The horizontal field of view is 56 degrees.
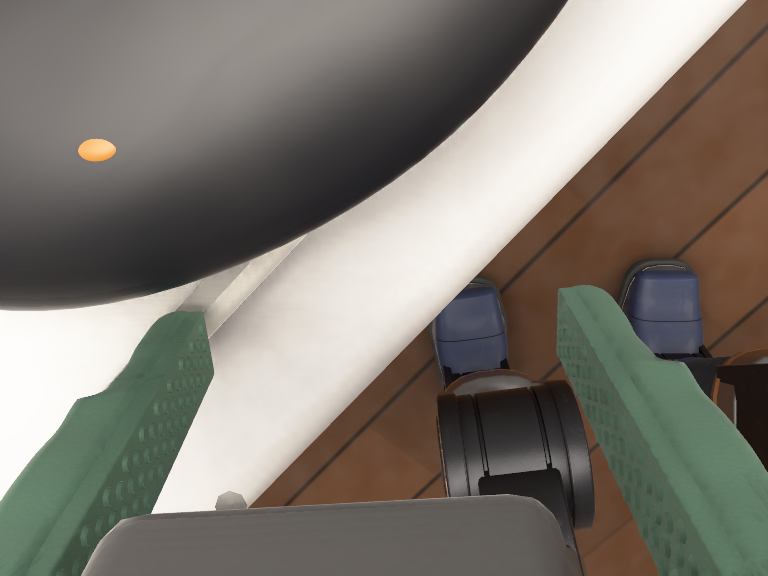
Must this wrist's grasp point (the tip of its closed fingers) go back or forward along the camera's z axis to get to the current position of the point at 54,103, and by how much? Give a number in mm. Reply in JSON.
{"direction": "back", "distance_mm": 51}

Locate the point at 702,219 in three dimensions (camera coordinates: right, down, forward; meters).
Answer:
(0.415, -0.089, 0.942)

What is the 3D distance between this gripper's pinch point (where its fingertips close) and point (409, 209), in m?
0.030

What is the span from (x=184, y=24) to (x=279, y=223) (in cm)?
3.6

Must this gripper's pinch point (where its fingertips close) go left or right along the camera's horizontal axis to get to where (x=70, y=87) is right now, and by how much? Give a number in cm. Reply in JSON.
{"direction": "left", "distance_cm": 5.0}

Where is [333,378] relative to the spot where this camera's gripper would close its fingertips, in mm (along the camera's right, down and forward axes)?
(-13, 14, 24)

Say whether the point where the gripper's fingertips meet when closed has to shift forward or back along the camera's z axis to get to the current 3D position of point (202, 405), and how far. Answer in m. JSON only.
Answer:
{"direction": "forward", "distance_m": 0.026}

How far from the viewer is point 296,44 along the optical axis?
11.3 cm

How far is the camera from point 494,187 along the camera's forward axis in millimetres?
171

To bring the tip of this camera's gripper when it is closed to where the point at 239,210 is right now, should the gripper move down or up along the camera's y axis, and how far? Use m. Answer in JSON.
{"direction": "up", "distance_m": 0.024}

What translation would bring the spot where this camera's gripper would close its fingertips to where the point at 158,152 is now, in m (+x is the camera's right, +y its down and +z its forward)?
(-0.037, -0.032, -0.049)

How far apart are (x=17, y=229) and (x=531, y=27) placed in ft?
0.308

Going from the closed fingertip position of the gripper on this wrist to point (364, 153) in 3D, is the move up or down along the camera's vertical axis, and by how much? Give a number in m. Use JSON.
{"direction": "up", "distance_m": 0.033}

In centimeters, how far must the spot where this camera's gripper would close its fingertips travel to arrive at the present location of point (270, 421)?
4.9

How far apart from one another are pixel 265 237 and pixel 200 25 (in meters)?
0.037

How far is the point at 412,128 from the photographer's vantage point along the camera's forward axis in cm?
12.1

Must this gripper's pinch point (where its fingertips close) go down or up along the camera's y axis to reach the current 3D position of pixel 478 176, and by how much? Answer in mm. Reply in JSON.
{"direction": "up", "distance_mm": 36}

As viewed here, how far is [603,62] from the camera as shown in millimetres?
161

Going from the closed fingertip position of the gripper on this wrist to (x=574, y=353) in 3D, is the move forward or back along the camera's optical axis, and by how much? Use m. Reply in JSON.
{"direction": "back", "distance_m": 0.019}

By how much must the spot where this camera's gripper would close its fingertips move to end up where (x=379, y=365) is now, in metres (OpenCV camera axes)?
(-0.001, 0.011, 0.027)
